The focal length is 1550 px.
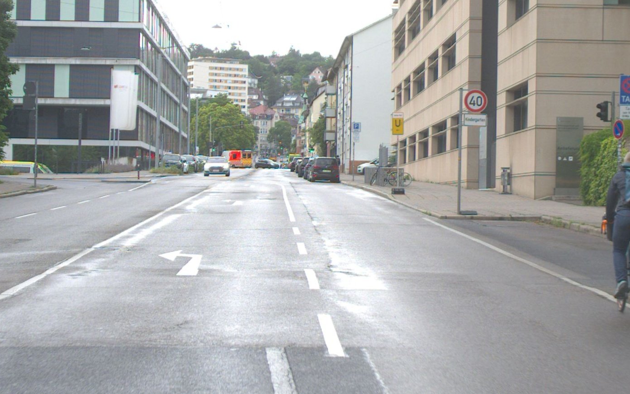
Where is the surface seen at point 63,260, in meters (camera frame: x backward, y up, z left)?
(-21.48, -0.88, 3.50)

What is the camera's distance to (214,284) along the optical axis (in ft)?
58.5

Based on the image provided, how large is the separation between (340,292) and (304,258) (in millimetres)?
4961

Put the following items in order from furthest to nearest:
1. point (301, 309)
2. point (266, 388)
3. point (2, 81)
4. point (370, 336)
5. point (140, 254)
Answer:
point (2, 81) → point (140, 254) → point (301, 309) → point (370, 336) → point (266, 388)

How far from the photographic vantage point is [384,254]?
77.1 ft

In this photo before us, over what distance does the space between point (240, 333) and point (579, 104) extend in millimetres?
42542

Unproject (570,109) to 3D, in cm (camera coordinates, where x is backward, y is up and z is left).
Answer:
(-5405, 301, -889)

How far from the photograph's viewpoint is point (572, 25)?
54042 millimetres

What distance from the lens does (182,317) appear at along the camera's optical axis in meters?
14.1

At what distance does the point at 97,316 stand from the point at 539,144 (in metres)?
43.4

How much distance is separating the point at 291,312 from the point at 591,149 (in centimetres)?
4007

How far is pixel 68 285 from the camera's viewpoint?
17.4 meters

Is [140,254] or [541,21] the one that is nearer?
[140,254]

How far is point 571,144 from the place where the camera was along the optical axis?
53628mm

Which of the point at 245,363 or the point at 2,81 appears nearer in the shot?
the point at 245,363

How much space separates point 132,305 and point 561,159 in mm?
40428

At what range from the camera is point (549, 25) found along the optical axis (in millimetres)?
54076

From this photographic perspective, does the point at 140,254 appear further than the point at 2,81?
No

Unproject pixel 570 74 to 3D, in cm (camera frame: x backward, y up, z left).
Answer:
(-5407, 421, -890)

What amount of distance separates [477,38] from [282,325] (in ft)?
206

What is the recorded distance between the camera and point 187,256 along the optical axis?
22.6 metres

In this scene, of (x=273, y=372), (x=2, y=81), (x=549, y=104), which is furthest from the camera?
(x=2, y=81)

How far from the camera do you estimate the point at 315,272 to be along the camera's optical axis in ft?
65.6
